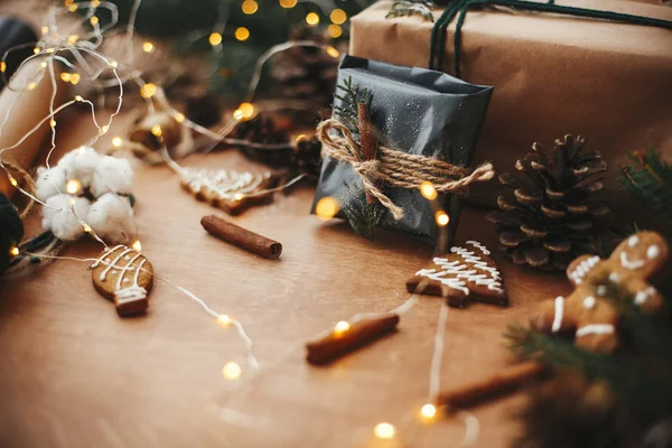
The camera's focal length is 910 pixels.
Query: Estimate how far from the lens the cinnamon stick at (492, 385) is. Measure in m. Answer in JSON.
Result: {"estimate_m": 0.517}
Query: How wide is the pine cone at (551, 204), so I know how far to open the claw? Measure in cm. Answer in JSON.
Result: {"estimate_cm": 7.1}
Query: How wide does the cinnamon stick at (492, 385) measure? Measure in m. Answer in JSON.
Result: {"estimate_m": 0.011}
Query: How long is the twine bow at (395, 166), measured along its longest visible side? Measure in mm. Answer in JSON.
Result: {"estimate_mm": 122}
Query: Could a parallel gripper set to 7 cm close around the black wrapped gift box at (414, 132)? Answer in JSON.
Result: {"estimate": false}
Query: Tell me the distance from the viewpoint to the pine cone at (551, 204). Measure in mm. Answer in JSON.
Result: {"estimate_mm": 596}
